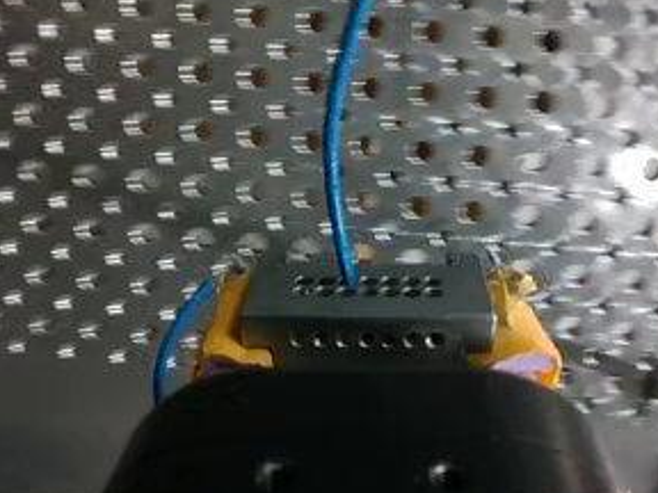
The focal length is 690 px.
**Question:** Camera distance of the point at (515, 457)?
**Answer:** It's roughly 74 mm from the lens.

**Question:** camera to the point at (167, 46) distance pls
**Answer:** Depth: 247 mm.

**Question:** Give me the direct distance from the point at (167, 46) to the point at (515, 457).
**Answer:** Straight line: 211 mm.

**Question:** Which is more close to camera, the rigid black connector at (364, 293) or the point at (229, 69)?
**Answer:** The rigid black connector at (364, 293).

**Question:** distance from the rigid black connector at (364, 293) to the point at (229, 69)?
**Answer:** Somewhere around 147 mm.

**Question:** From this vantage point, how far off is the point at (188, 49)?
**Answer:** I'd say 246 mm.

**Question:** Estimate the true distance between the point at (627, 325) and the point at (410, 256).
**Answer:** Approximately 86 mm.

